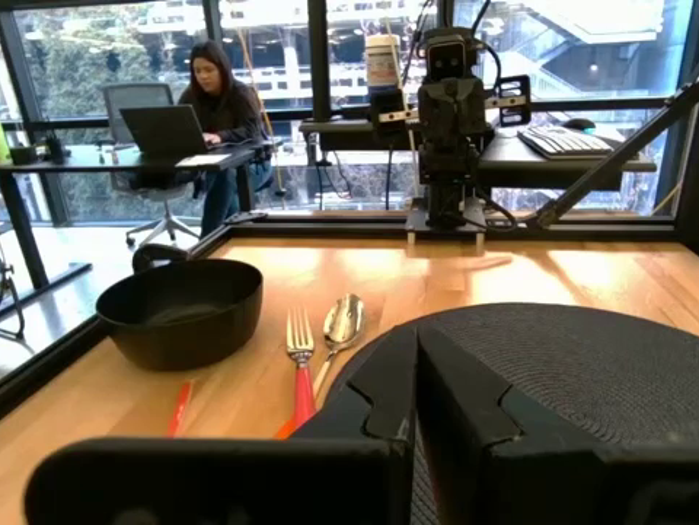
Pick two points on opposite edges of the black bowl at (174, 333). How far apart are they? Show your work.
True span ≈ 14.0 cm
Edges: (111, 335), (261, 294)
Span in the image = sqrt((261 - 111)^2 + (335 - 294)^2) = 156 px
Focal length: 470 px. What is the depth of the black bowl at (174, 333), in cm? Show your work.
Depth = focal length * true span / span in the image = 470 * 14.0 / 156 = 42.2 cm
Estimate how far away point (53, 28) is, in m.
3.23
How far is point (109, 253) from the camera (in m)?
3.33
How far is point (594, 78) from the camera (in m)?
2.97
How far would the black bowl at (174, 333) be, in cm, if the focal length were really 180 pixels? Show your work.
Depth = focal length * true span / span in the image = 180 * 14.0 / 156 = 16.2 cm
